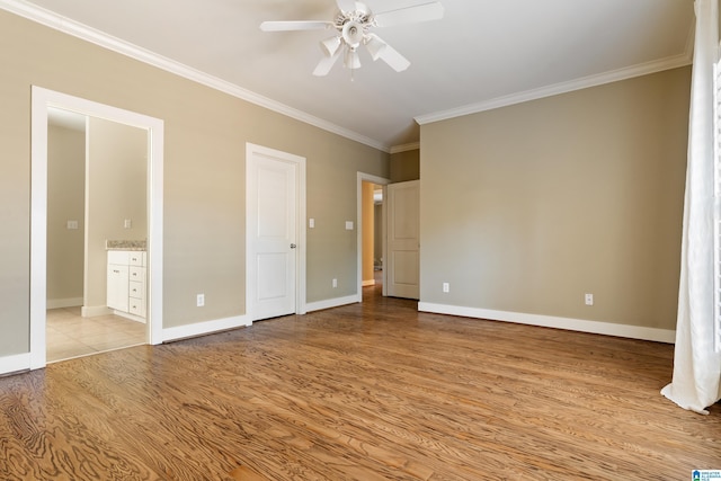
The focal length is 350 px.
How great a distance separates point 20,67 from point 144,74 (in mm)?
830

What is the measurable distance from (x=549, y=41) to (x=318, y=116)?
9.01 ft

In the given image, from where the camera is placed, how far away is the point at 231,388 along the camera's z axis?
219cm

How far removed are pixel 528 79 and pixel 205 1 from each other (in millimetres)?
3051

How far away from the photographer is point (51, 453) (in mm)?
1500

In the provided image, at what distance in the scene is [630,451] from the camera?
1.52 metres

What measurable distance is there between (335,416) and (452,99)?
3642 millimetres

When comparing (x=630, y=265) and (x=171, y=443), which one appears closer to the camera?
(x=171, y=443)

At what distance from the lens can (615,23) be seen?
8.64 feet

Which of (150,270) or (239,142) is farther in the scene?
(239,142)

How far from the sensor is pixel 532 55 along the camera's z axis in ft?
10.2

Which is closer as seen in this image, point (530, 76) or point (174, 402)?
point (174, 402)

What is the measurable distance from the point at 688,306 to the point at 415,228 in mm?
3908

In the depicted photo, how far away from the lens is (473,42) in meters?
2.89

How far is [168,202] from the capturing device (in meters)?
3.20

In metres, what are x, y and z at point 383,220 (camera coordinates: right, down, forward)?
(0.41, -0.36, 6.18)

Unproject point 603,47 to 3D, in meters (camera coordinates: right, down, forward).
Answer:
(2.09, -1.66, 2.98)

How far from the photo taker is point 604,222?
3523 mm

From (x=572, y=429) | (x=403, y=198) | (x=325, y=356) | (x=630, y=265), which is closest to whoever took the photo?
(x=572, y=429)

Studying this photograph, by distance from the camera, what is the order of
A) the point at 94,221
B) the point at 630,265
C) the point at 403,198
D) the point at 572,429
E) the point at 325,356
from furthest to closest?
the point at 403,198 → the point at 94,221 → the point at 630,265 → the point at 325,356 → the point at 572,429

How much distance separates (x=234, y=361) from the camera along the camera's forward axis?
2697mm

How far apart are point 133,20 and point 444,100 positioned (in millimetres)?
3099

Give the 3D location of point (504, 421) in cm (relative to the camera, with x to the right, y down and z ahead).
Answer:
(74, 93, 178)
